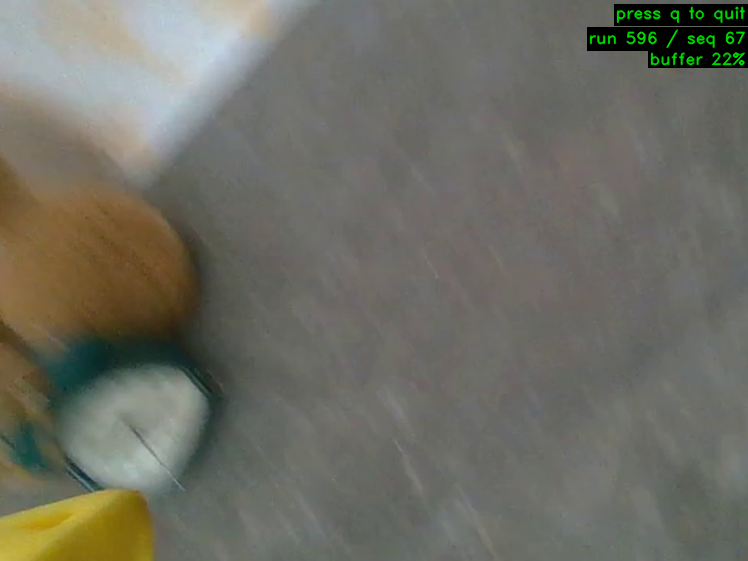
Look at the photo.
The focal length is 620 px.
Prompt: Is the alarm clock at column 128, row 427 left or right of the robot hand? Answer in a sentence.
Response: To grasp the alarm clock at column 128, row 427, the jaws have to slide left.

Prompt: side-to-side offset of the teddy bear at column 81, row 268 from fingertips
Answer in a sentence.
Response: Measured sideways from the fingers, the position of the teddy bear at column 81, row 268 is 21.8 centimeters left.

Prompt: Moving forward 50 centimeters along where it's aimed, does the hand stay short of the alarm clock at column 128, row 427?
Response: no

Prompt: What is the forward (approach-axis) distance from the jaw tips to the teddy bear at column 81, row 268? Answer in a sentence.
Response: The forward distance from the fingertips along the gripper's pointing direction to the teddy bear at column 81, row 268 is 25.4 centimeters.

